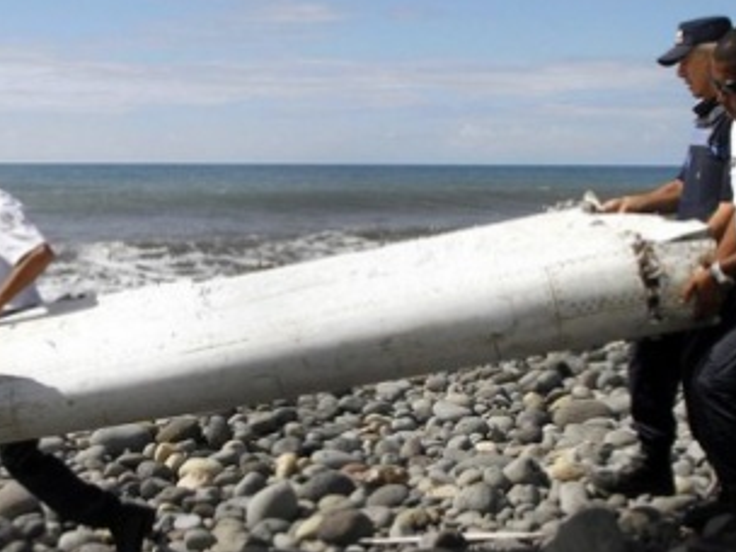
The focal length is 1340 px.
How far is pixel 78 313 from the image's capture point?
5336 millimetres

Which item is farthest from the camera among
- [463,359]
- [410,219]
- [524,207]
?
[524,207]

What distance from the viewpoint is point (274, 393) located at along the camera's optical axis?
15.9 ft

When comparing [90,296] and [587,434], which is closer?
[90,296]

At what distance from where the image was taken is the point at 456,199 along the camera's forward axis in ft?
154

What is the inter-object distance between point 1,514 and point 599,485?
267cm

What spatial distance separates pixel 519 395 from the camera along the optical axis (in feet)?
27.9

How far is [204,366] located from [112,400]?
1.15ft

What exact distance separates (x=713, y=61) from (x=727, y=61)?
82mm

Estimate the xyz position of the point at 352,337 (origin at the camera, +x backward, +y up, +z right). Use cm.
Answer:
(-476, -22, -6)

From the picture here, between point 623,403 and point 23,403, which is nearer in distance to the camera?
point 23,403

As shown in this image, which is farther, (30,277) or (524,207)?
(524,207)

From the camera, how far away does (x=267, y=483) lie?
6.53 meters

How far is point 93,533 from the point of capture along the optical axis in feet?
19.1

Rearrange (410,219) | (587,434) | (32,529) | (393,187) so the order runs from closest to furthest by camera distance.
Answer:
(32,529) → (587,434) → (410,219) → (393,187)

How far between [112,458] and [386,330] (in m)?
3.03

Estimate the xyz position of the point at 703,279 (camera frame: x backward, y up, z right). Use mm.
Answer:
(-4508, -12, 1117)

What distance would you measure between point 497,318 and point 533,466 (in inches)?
67.7

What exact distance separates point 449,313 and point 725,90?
1189 mm

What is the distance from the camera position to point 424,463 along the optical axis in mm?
6877

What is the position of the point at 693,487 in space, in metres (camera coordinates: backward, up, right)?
(-5.72, -0.89, 1.37)

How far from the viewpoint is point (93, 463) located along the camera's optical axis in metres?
7.13

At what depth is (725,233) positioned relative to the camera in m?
4.66
